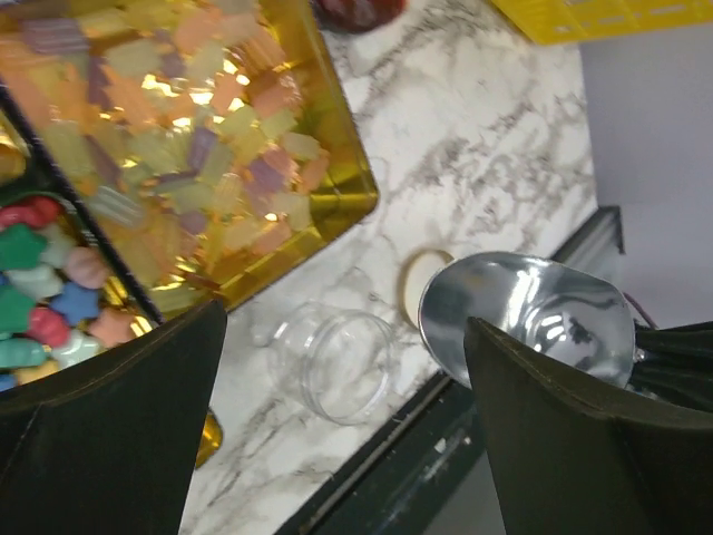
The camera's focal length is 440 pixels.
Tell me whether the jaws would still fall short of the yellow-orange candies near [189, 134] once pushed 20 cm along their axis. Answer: Nope
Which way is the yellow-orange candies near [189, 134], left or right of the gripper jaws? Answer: Left
